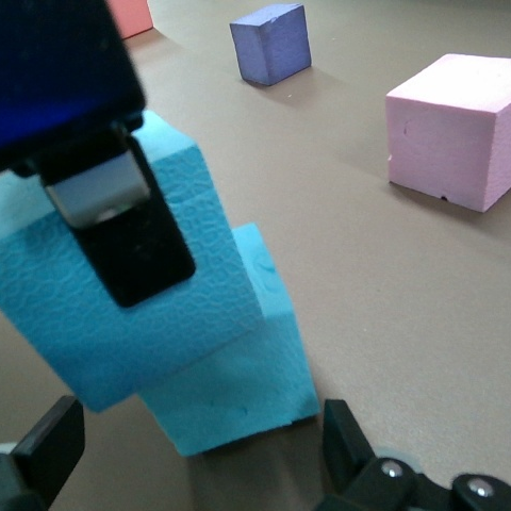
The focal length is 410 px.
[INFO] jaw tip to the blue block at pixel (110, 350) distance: 2.6 inches
